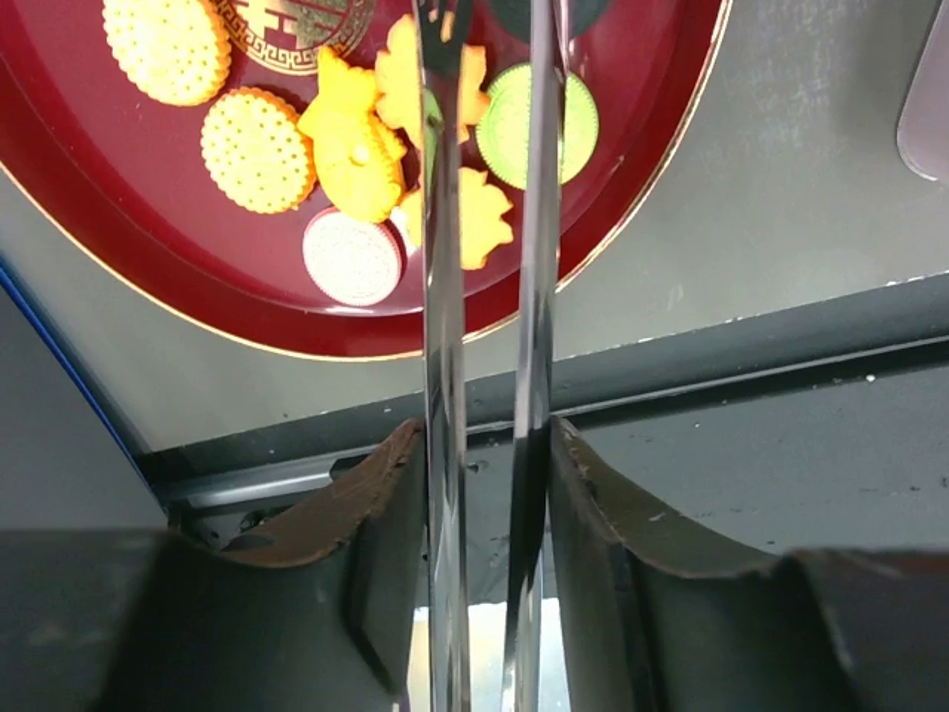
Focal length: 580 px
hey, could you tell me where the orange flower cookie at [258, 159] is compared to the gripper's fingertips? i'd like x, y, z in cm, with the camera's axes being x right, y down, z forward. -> (-9.1, -9.9, 8.2)
